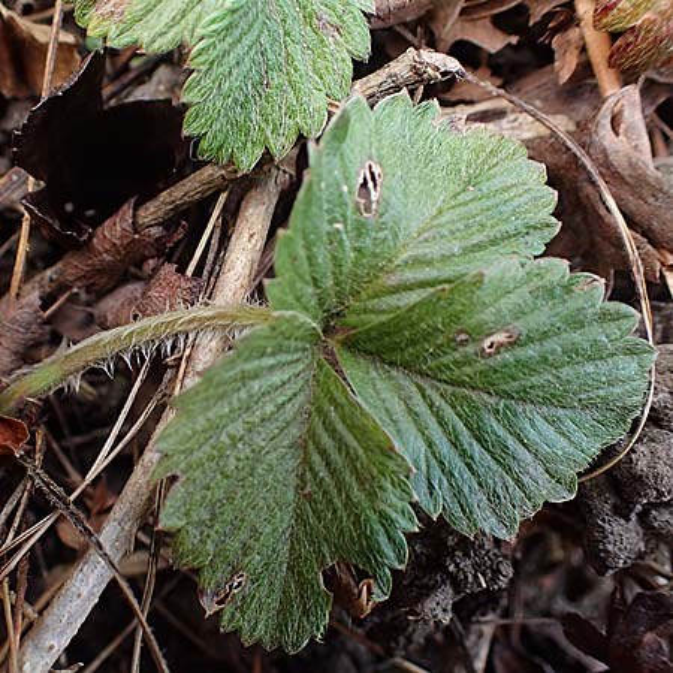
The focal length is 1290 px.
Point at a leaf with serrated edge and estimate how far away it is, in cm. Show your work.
Pixel: (281, 485)
Endpoints: (263, 326), (296, 649)
Size in pixels = √((296 − 263)² + (649 − 326)²) = 325 px
Real size ≈ 3.0 cm
Depth = focal length × real size ÷ size in pixels = 1290 × 3.0 ÷ 325 = 11.9 cm
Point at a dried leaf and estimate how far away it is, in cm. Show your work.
Pixel: (94, 154)
Endpoints: (30, 211), (168, 100)
Size in pixels = √((168 − 30)² + (211 − 100)²) = 177 px
Real size ≈ 2.1 cm
Depth = focal length × real size ÷ size in pixels = 1290 × 2.1 ÷ 177 = 15.3 cm
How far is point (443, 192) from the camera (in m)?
0.129
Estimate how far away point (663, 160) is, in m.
0.153
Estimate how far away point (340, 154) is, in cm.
11.9
